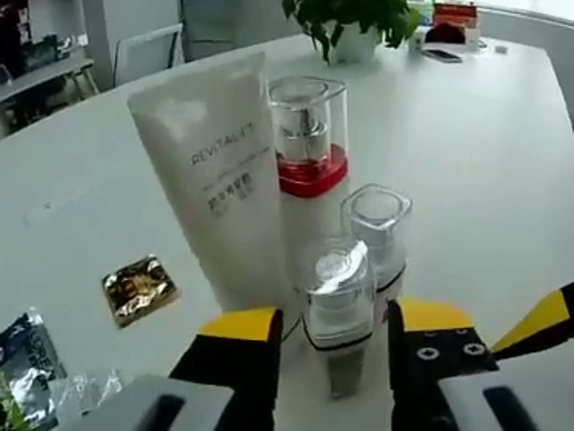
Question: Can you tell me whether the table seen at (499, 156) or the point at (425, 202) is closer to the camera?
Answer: the point at (425, 202)

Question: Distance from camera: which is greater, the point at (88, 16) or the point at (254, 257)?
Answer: the point at (88, 16)

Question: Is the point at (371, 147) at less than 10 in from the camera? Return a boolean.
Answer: false

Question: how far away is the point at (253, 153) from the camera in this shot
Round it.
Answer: 5 in

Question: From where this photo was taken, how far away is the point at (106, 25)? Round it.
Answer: 78 in

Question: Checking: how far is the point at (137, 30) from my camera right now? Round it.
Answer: 87 in

